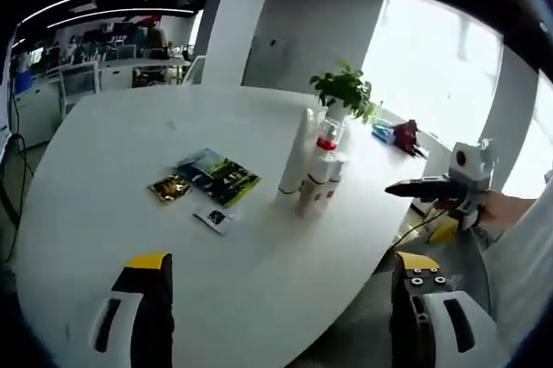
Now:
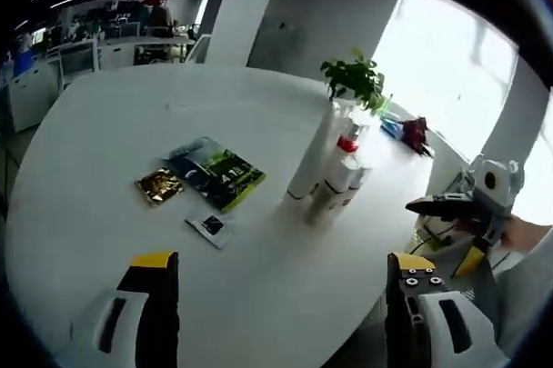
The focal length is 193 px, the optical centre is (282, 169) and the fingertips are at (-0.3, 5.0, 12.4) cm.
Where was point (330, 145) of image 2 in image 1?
[309, 146]
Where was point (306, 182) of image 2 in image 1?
[294, 179]
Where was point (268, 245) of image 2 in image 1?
[264, 232]
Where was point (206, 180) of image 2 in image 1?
[210, 183]
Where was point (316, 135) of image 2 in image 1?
[296, 139]
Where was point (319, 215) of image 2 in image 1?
[306, 206]
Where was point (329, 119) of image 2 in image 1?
[305, 123]
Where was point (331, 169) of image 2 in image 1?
[313, 165]
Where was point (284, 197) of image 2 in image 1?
[277, 194]
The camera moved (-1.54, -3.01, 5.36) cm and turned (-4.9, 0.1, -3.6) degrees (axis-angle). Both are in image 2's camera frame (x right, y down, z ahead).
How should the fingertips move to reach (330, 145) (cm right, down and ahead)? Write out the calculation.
In image 1: (309, 146)
Lens distortion: small
Corrected for the turn = (309, 146) rotated by (4.9, -0.1, 3.6) degrees = (311, 131)
Disparity in x = 311 − 330 = -19 px
Pixels from centre = 311 − 282 = 29 px
Depth = (focal length × move right − pixels from centre × move ahead) / disparity = (193 × (-1.54) − 29 × 5.36) / (-19) = (-297.22 − 155.44) / (-19) = -452.66 / (-19) = 23.8 cm
Right of the camera ≈ 6.1 cm
Down from the camera ≈ -3.0 cm
Offset = (right, down, depth) − fingertips = (6.1, -3.0, 23.8) − (-0.3, 5.0, 12.4) = (6.4, -8.0, 11.4) cm
Would the fingertips close on that exact spot? no
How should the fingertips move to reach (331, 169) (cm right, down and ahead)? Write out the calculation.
In image 1: (313, 165)
Lens distortion: small
Corrected for the turn = (313, 165) rotated by (4.9, -0.1, 3.6) degrees = (314, 150)
Disparity in y = 150 − 169 = -19 px
Pixels from centre = 150 − 169 = -19 px
Depth = (focal length × move down − pixels from centre × move ahead) / disparity = (193 × (-3.01) − (-19) × 5.36) / (-19) = (-580.93 − (-101.84)) / (-19) = -479.09 / (-19) = 25.2 cm
Right of the camera ≈ 6.6 cm
Down from the camera ≈ 0.0 cm
Offset = (right, down, depth) − fingertips = (6.6, 0.0, 25.2) − (-0.3, 5.0, 12.4) = (6.9, -5.0, 12.8) cm
Would the fingertips close on that exact spot? no
